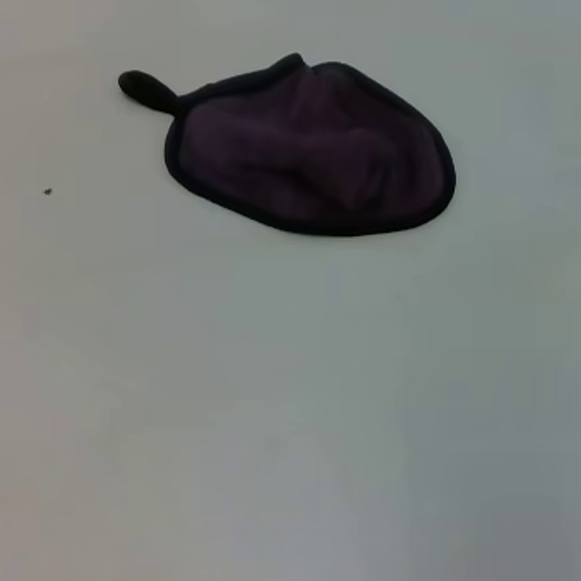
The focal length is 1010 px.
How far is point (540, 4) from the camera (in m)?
0.670
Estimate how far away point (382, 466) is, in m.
0.493
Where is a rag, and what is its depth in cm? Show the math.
Location: (310, 148)
Edges: (165, 144), (445, 144)
Size in the image = 445 − 165 = 280 px
True size ≈ 16.1 cm
Distance from the camera = focal length × true size ÷ size in the image = 1010 × 16.1 ÷ 280 = 58.1 cm
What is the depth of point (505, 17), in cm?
66.1
